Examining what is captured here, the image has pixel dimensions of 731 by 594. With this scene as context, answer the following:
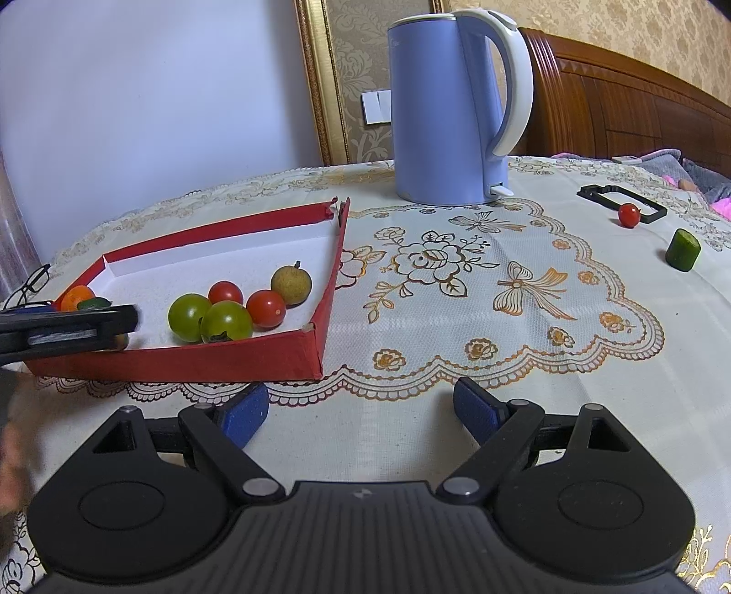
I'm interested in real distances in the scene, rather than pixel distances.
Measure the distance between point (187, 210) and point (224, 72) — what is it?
0.532 metres

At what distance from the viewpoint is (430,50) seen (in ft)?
0.911

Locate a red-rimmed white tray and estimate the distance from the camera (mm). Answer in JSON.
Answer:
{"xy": [228, 360], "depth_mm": 171}

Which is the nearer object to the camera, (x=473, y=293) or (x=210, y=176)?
(x=473, y=293)

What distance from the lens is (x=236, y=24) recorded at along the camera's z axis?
2.159 feet

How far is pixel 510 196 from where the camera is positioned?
1.112ft

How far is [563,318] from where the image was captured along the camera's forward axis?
0.189 metres

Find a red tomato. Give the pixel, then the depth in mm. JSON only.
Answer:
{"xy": [628, 214], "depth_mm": 272}

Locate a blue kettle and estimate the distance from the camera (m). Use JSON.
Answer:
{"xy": [450, 109], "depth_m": 0.308}

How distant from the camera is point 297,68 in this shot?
0.759 m

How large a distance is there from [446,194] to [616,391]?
282mm

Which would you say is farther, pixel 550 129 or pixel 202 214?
pixel 550 129

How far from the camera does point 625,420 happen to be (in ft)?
0.400

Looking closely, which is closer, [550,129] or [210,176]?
[550,129]

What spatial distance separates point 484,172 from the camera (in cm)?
34.0

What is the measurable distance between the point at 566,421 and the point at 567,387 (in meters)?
0.080

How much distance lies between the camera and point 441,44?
0.270 meters

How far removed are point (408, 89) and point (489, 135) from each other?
0.102m

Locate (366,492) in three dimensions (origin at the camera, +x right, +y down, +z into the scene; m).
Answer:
(0.001, 0.034, 0.055)

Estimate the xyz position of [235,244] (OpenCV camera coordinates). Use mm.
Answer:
(-129, -62, 326)
